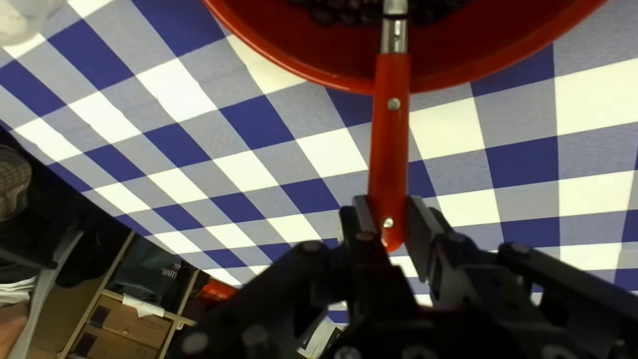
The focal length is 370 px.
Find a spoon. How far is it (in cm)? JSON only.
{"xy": [390, 130], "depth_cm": 15.4}
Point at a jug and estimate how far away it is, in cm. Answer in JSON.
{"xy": [20, 20], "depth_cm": 23.9}
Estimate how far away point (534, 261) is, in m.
0.12
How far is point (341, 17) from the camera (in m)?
0.18
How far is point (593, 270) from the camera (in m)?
0.33
